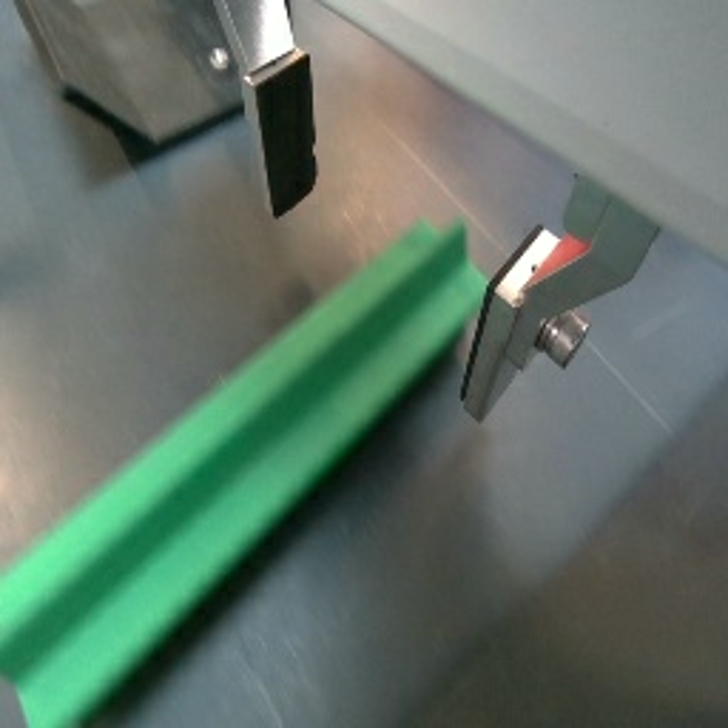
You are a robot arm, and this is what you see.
Operator: Tell me the distance from the viewpoint to point <100, 319>. I need it in m. Tell me briefly.
Robot: 0.168 m or so.
Operator: Please determine how far apart point <100, 319> and point <112, 154> are. I need it in m. Tell me briefly.
Robot: Roughly 0.078 m in a straight line.
Operator: How far from the camera would you say point <118, 442> is (m)? Tell me briefly.
Robot: Estimated at 0.146 m.
Operator: Find which of point <419, 177> and point <317, 49> lies farther from the camera. Tell me briefly.
Robot: Point <317, 49> is deeper.
